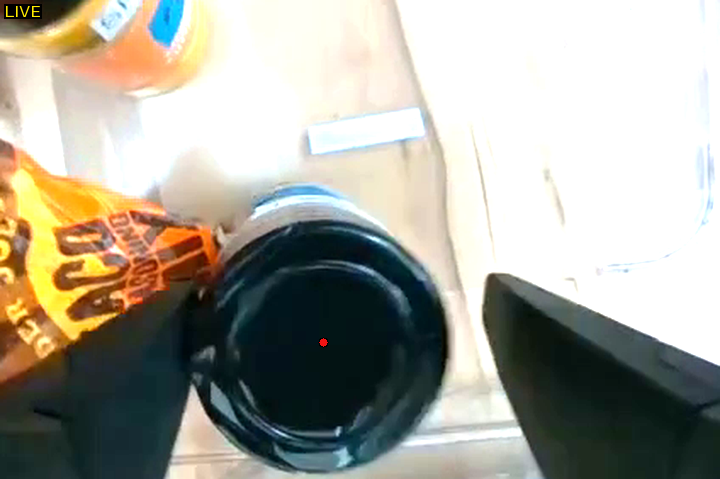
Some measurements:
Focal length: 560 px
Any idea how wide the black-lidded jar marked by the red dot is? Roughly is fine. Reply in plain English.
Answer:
Probably around 4 centimeters.
